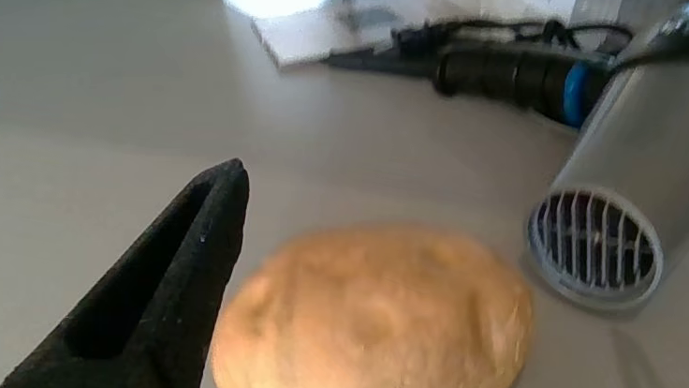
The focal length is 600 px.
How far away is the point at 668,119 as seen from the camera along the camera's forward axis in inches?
9.44

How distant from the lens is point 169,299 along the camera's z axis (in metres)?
0.09

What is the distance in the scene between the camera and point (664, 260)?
20.5 centimetres

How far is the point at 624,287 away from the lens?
0.746 feet

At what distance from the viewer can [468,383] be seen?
6.90 inches

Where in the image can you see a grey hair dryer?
[656, 166]

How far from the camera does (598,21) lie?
0.42 meters

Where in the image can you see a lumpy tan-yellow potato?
[371, 335]
